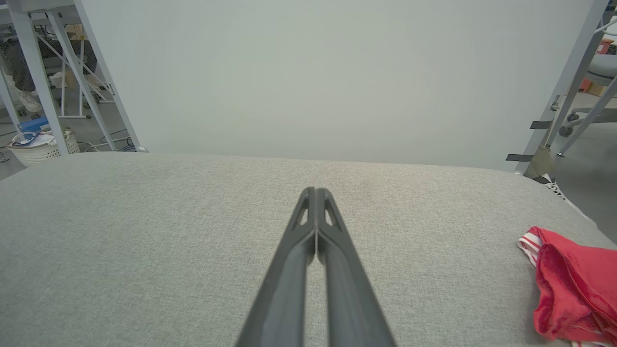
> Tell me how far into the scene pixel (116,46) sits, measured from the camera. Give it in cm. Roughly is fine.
64 cm
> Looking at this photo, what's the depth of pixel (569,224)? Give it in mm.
305 mm
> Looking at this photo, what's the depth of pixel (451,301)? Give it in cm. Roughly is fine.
21 cm
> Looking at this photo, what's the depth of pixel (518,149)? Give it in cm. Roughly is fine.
60 cm
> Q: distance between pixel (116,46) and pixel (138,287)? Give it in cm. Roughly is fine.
71 cm
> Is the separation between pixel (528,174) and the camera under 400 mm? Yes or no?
no
